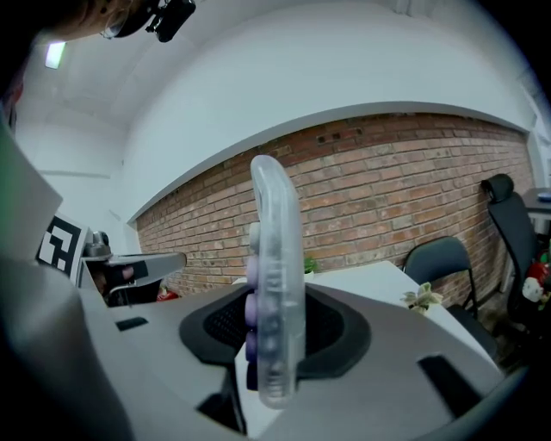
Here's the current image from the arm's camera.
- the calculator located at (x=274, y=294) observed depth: 7.5cm.
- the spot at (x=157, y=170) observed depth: 73.5cm.
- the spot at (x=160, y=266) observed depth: 11.9cm.
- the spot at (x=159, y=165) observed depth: 72.5cm.
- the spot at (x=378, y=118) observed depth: 43.6cm.
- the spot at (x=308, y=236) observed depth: 58.7cm.
